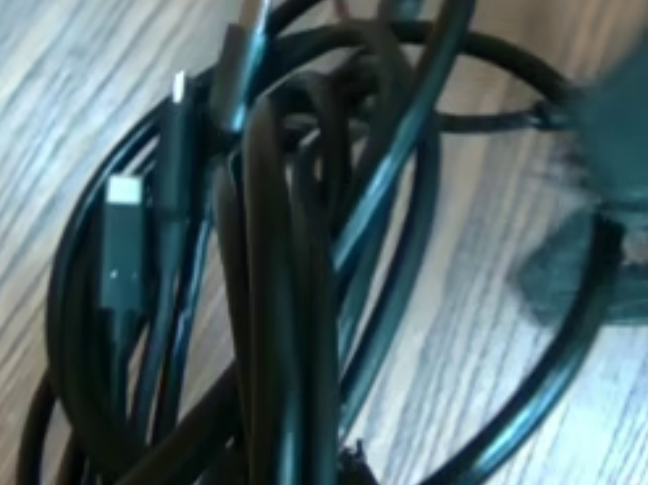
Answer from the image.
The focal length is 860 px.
How far off is the surface at (439, 460) from whoever took this picture?
0.327 m
Compute the depth of the surface at (331, 467) in camera coordinates.
0.084 m
Report the depth value at the surface at (27, 394).
0.292 m
How far does the surface at (439, 460) sit from the surface at (27, 394)?
0.152 m
From the camera's point of view, is the surface at (588, 3) or the surface at (66, 137) farther away?
the surface at (588, 3)
How far away does the surface at (40, 302) sit from the point where this was shot?
0.293 m
Is the surface at (11, 273) less than 0.1 m from the camera? Return a boolean.
false
